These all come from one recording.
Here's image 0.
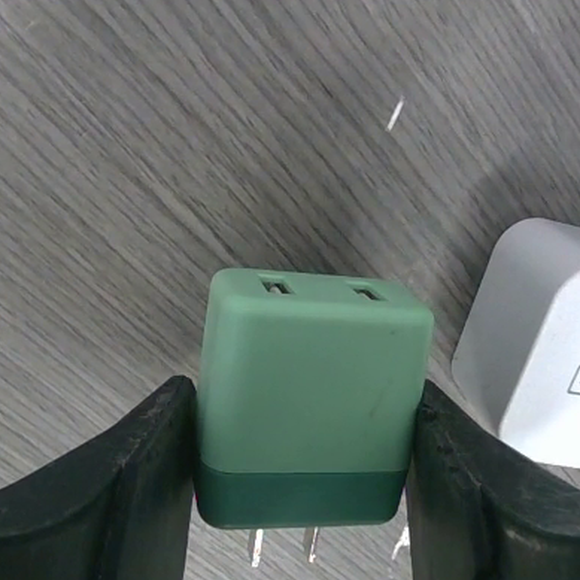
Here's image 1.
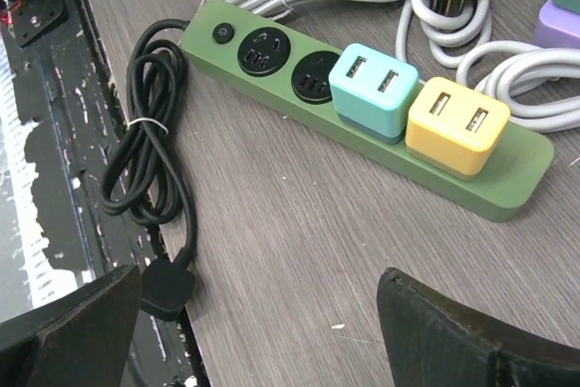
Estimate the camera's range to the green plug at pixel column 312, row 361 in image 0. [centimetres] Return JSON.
{"value_cm": 11.3}
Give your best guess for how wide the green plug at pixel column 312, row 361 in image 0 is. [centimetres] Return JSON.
{"value_cm": 4.0}
